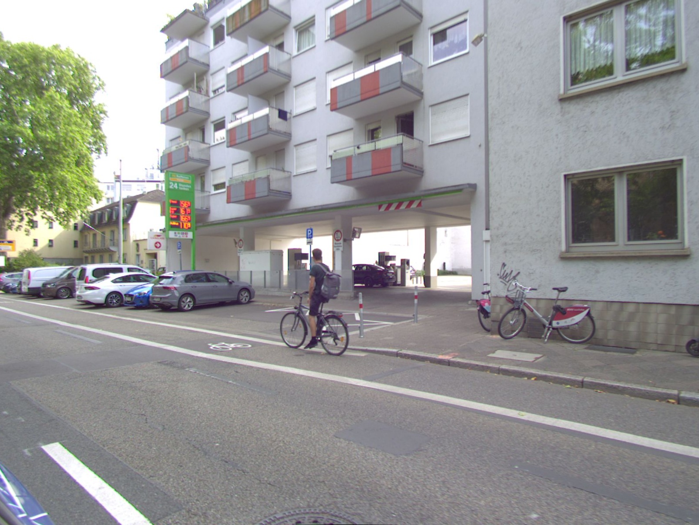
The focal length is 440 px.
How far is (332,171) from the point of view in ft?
63.0

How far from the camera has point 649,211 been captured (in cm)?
1229

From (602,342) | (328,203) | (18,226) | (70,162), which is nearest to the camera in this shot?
(602,342)

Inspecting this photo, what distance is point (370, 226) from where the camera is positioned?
25.5 m

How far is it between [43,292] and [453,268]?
47833 millimetres

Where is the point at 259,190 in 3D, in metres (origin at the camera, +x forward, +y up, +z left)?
(20.39, 3.25, 4.23)

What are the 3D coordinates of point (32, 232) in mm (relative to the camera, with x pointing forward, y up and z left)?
(63491, 4242, 46321)

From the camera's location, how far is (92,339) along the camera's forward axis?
31.6 feet

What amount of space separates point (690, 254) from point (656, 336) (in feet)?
4.48

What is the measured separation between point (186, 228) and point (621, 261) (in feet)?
65.8

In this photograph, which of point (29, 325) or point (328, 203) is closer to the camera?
point (29, 325)

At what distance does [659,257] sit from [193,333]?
9.65m

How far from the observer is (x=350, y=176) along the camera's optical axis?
16571 millimetres

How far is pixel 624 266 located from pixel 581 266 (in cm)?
67

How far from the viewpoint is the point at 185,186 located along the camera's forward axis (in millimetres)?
22581

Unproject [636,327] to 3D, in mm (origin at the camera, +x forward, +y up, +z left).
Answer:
(7309, -1056, -4799)

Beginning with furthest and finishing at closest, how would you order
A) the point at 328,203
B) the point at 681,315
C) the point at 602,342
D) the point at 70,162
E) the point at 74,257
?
1. the point at 74,257
2. the point at 70,162
3. the point at 328,203
4. the point at 602,342
5. the point at 681,315

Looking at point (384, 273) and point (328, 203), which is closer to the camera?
point (328, 203)

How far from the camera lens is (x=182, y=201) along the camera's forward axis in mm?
22498

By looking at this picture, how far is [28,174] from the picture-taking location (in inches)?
1752

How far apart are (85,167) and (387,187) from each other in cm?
5084

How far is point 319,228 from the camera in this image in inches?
1030

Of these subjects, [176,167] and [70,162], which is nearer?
[176,167]
